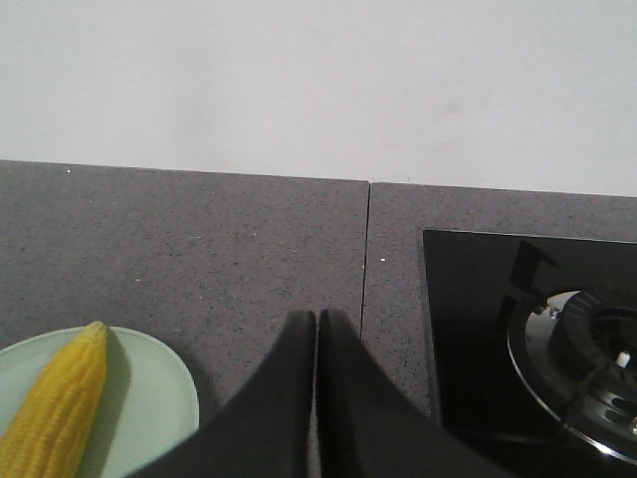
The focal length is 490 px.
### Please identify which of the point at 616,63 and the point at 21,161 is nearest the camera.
The point at 616,63 is nearer.

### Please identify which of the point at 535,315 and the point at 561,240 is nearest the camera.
The point at 535,315 is nearer.

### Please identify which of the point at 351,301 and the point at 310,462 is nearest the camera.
The point at 310,462 is nearer.

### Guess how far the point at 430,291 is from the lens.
47cm.

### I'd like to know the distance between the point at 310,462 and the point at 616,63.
Somewhere around 50cm.

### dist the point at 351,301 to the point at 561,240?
Estimated: 24cm.

